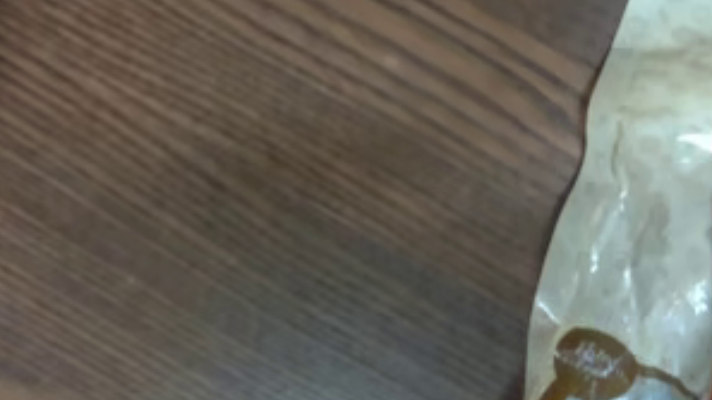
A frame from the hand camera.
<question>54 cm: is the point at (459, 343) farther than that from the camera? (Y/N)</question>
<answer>N</answer>
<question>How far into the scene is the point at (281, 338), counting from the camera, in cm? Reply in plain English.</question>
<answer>23.9 cm, roughly.</answer>
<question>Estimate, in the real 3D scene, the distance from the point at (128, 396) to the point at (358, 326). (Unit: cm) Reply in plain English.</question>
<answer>7.7 cm or so.</answer>
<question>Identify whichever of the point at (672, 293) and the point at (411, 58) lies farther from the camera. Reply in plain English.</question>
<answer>The farther one is the point at (411, 58).</answer>
